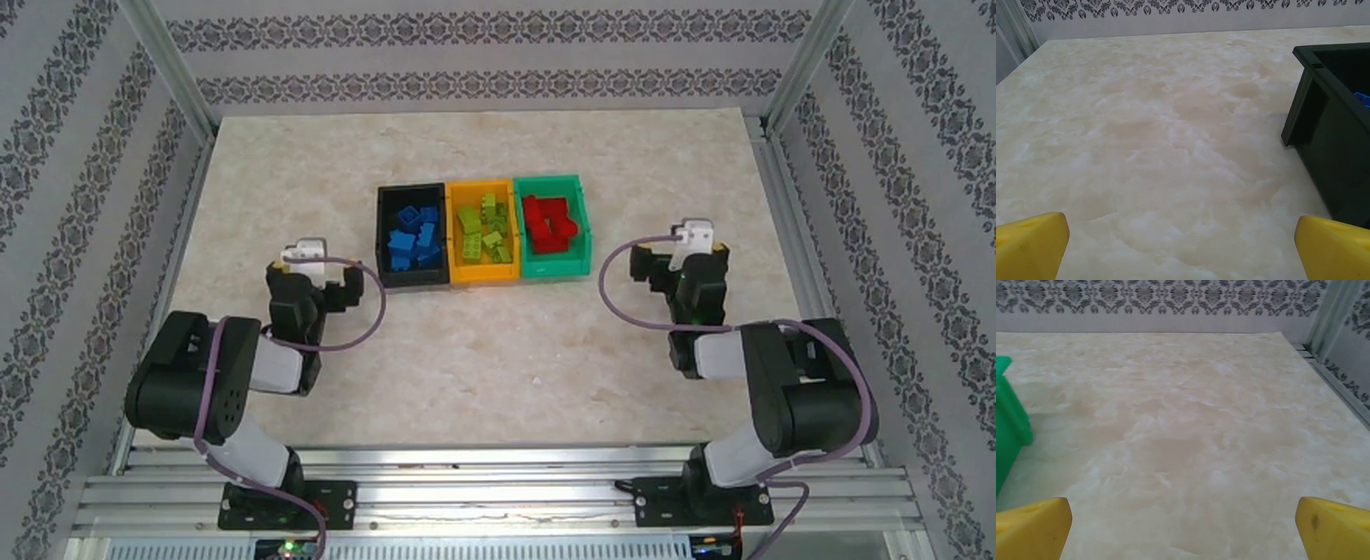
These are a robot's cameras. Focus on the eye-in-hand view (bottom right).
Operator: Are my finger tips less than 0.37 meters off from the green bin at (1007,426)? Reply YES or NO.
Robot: YES
